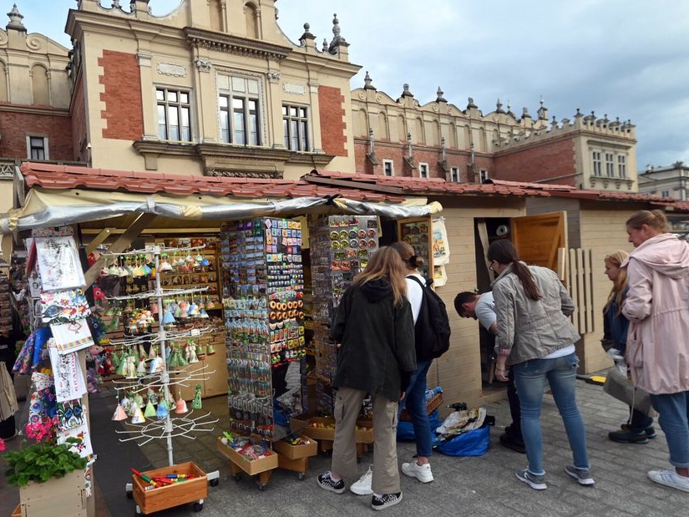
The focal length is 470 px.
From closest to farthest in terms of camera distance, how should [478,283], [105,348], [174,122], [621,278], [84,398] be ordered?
1. [84,398]
2. [105,348]
3. [621,278]
4. [478,283]
5. [174,122]

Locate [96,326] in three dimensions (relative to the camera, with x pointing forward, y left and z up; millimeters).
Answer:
(3674, 2029, -559)

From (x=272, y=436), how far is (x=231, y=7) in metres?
18.7

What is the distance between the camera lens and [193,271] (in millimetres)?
6055

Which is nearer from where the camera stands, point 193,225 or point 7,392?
point 7,392

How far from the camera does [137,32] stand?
1638cm

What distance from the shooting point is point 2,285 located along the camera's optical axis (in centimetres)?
482

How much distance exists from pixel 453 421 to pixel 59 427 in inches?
145

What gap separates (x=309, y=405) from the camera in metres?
5.74

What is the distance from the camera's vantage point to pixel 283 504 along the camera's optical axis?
3.70m

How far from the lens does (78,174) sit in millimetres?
3491

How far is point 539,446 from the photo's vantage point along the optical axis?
12.9 feet

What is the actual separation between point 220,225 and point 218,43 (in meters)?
15.5

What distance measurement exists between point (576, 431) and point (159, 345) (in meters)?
3.54

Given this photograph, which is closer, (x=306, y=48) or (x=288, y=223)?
(x=288, y=223)

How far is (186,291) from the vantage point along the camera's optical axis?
3.99 m

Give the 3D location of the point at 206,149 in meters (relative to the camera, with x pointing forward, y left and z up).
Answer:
(17.11, 5.13, 4.04)

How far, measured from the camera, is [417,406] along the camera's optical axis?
13.6 ft

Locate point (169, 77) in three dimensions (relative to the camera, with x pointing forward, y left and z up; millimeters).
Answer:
(17151, 6526, 6734)

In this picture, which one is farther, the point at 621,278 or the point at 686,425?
the point at 621,278

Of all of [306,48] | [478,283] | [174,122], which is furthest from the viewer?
[306,48]

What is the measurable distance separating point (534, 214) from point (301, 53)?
16011 millimetres

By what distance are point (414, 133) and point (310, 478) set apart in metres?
32.0
